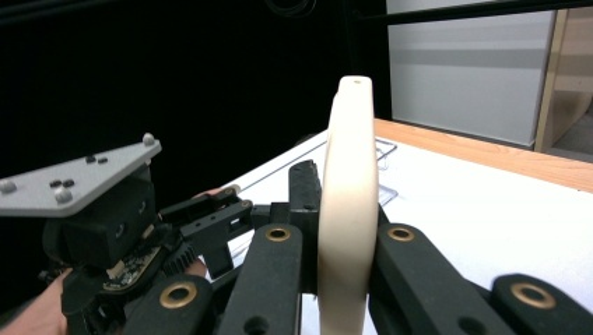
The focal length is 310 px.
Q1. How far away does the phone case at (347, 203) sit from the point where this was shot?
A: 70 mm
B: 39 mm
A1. A

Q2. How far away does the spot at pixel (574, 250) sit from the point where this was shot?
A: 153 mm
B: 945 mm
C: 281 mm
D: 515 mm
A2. C

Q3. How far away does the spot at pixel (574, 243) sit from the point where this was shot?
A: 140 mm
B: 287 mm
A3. B

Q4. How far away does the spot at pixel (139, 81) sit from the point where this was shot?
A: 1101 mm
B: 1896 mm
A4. A

